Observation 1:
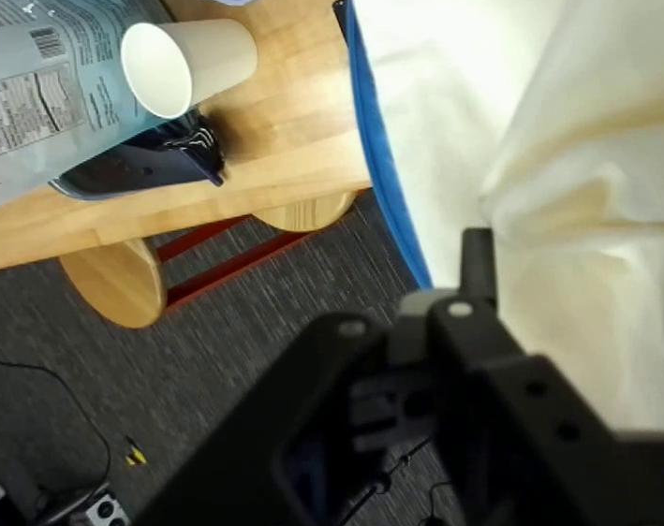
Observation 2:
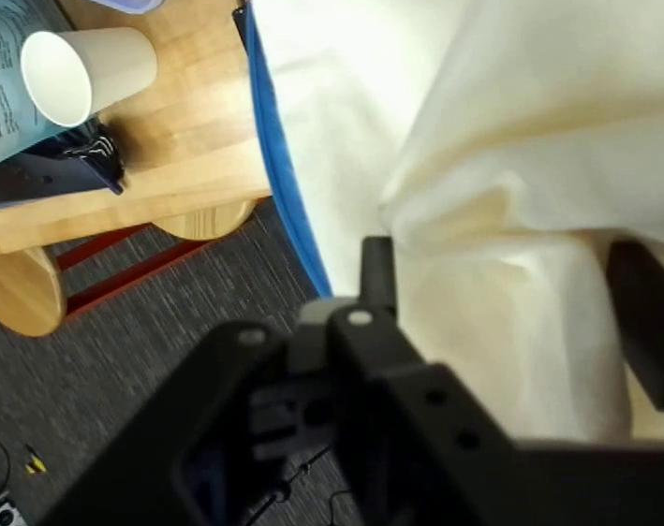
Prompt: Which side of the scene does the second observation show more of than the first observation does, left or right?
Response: Right.

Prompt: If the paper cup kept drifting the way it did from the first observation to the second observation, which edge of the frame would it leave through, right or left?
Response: Left.

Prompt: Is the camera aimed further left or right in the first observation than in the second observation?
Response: Left.

